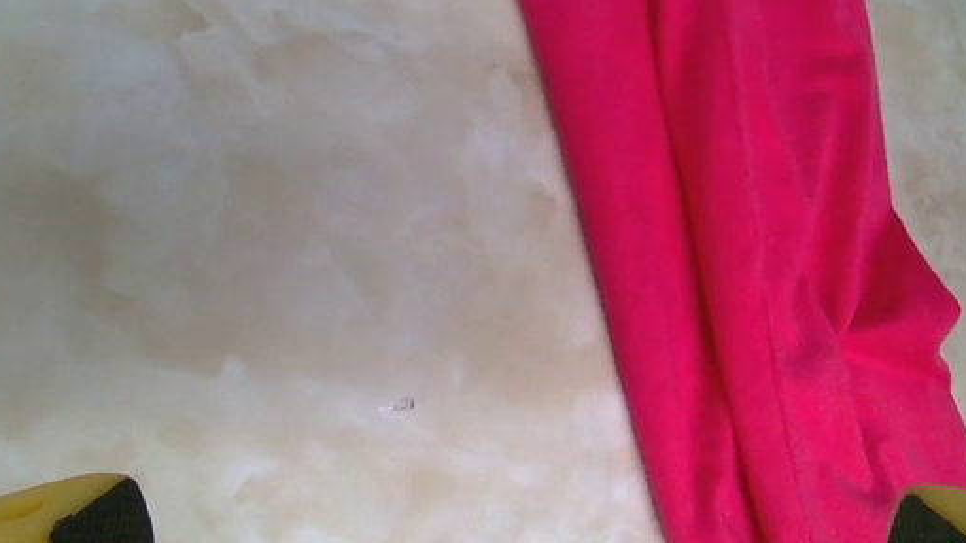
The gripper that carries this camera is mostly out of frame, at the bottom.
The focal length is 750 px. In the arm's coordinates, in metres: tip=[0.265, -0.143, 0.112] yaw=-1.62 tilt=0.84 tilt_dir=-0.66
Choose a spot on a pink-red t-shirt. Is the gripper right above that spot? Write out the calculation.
Pink-red t-shirt: at (732, 165)
Going straight down, the gripper lands at: (289, 461)
Gap right in the image ≈ 0.130 m
Gap up in the image ≈ 0.088 m
Image right, in the arm's axes = (cos(yaw), sin(yaw)) = (cos(-1.62), sin(-1.62)) = (-0.049, -0.999)
Image up, in the arm's axes = (-sin(yaw), cos(yaw)) = (0.999, -0.049)
Move = gap right * image right + gap up * image up = 0.130 * (-0.049, -0.999) + 0.088 * (0.999, -0.049) = (0.082, -0.134) m
Goal = tip + move = (0.265, -0.143) + (0.082, -0.134) = (0.347, -0.277) m
Length of the move = sqrt(0.082^2 + (-0.134)^2) = 0.157 m
Lined up (within 0.02 m)? 0.157 >= 0.02, so no
